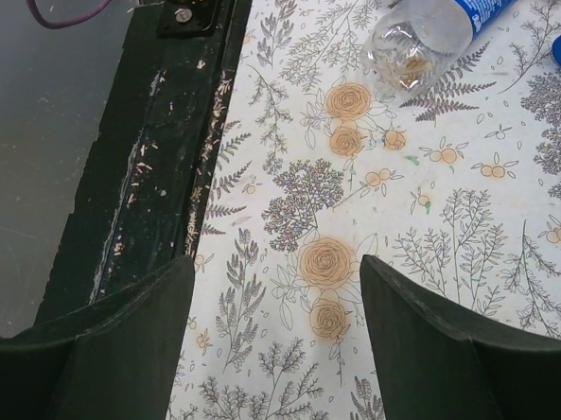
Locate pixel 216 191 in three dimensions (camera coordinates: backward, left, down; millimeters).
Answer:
(-328, 57, -16)

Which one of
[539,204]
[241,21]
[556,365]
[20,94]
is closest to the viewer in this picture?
[556,365]

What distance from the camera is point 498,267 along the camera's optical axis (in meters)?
0.252

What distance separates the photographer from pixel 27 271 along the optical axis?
345 millimetres

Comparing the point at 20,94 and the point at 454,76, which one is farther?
the point at 20,94

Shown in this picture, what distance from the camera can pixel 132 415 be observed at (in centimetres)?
8.9

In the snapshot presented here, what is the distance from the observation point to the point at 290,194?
12.19 inches

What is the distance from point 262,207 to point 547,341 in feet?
0.822

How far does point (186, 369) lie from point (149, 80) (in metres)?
0.296

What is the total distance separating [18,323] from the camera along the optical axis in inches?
12.82

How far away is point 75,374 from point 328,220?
0.242 m

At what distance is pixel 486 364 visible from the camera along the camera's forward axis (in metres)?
0.059

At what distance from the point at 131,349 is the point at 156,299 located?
0.064 feet

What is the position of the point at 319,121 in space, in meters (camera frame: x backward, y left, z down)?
(-0.330, -0.034, -0.078)

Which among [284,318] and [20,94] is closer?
[284,318]

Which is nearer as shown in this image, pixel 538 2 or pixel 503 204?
pixel 503 204

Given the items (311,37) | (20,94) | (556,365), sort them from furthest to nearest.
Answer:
(20,94) → (311,37) → (556,365)

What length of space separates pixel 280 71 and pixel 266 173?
4.35 inches

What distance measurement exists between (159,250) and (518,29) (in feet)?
1.192

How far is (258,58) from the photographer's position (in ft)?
1.227

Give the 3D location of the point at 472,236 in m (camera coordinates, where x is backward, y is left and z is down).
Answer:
(-0.264, -0.137, 0.019)

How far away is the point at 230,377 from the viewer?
266mm

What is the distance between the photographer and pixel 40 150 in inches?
15.77
